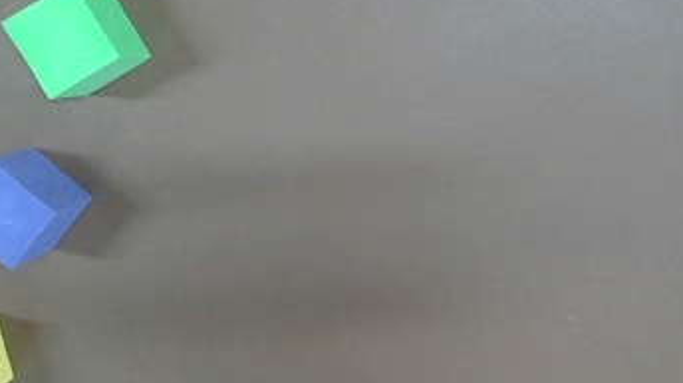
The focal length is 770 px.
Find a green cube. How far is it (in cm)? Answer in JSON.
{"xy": [76, 40], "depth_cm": 52.9}
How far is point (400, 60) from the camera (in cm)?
58.6
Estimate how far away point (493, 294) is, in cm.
63.0
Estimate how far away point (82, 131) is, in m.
0.604
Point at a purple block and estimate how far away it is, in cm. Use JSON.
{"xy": [18, 207], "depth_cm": 55.8}
